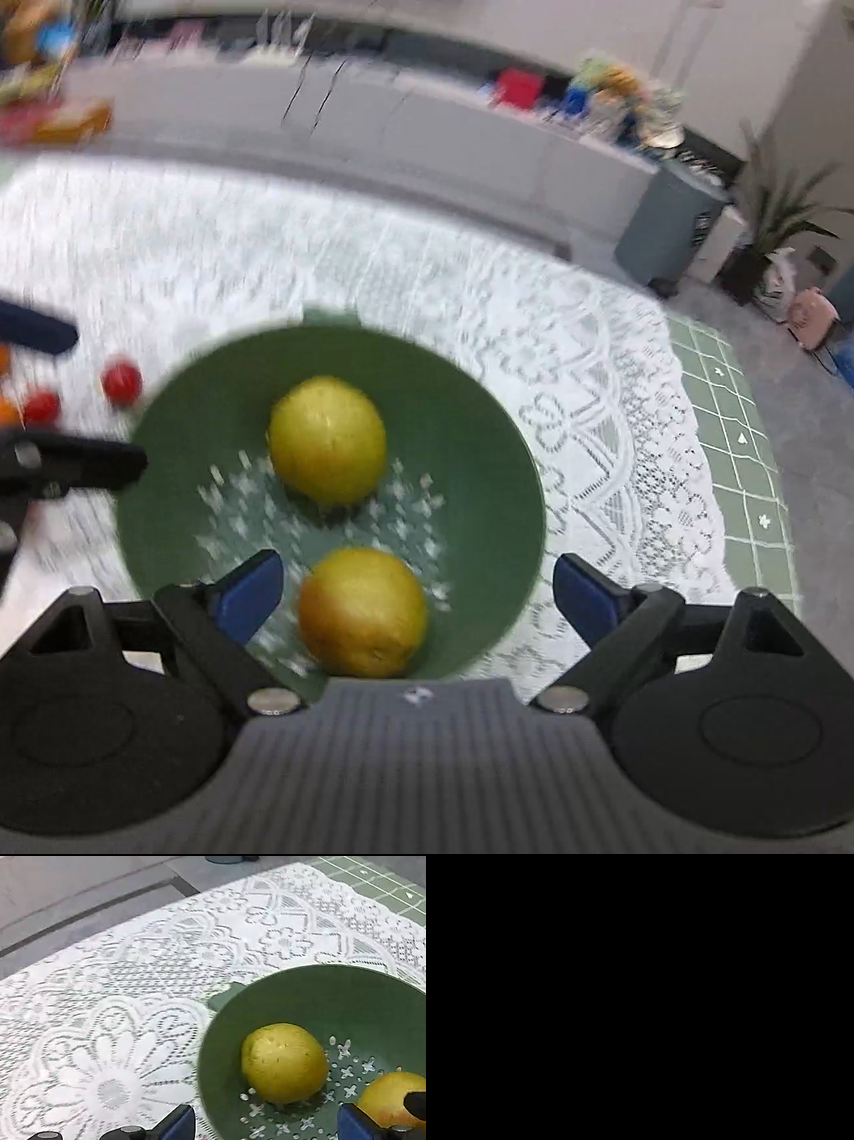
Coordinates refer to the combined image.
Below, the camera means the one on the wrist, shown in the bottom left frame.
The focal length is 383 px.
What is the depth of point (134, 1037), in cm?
37.3
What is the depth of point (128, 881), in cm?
152.3
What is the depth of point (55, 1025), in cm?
38.8
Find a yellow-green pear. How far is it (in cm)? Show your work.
Position in the image: (283, 1062)
Endpoints: (259, 1028), (308, 1100)
Size in the image = √((308 - 259)² + (1100 - 1028)²) = 87 px
Physical size ≈ 6.7 cm
Distance from the camera = focal length × physical size / size in the image = 383 × 6.7 / 87 = 29.5 cm
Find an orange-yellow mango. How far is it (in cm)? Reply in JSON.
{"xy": [387, 1094], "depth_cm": 25.8}
